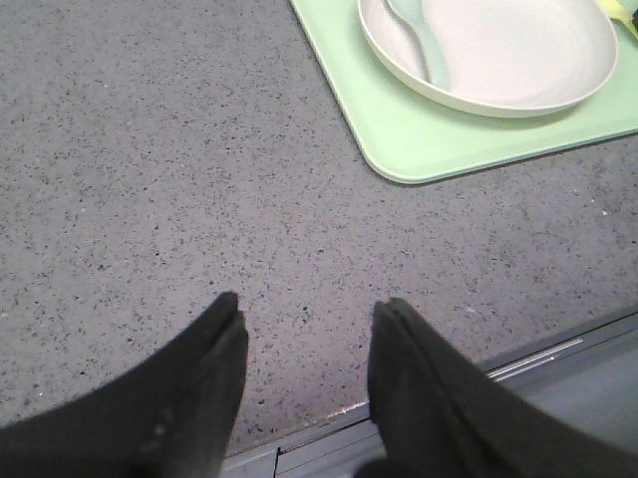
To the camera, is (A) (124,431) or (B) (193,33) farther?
(B) (193,33)

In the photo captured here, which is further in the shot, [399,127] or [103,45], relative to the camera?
[103,45]

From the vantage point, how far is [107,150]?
35.0cm

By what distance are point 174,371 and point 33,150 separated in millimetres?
326

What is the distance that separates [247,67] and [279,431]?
283 millimetres

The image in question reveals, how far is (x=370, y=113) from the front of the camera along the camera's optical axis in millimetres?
387

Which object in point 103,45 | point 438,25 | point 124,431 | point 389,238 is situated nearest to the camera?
point 124,431

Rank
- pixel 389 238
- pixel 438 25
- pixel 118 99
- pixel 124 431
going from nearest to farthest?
1. pixel 124 431
2. pixel 389 238
3. pixel 118 99
4. pixel 438 25

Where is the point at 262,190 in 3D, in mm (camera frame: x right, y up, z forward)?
(-40, 18, 343)

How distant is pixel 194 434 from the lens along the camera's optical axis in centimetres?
8.0

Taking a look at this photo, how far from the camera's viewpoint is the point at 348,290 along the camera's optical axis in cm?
30.8

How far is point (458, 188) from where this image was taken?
35.8cm

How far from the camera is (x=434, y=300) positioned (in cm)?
31.0

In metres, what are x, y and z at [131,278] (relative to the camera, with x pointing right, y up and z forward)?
(-0.115, -0.038, 0.300)

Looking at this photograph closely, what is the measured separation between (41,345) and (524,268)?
0.299m

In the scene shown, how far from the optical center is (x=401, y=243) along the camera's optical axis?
1.081ft

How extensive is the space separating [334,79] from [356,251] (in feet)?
0.509

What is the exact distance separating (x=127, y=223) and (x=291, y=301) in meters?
0.120

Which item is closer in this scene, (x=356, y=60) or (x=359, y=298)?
(x=359, y=298)

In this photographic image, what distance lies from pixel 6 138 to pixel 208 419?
1.125 ft

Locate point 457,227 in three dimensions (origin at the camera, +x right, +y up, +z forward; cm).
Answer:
(9.5, -0.7, 34.0)

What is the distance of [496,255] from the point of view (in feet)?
1.087

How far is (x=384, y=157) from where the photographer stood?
363mm
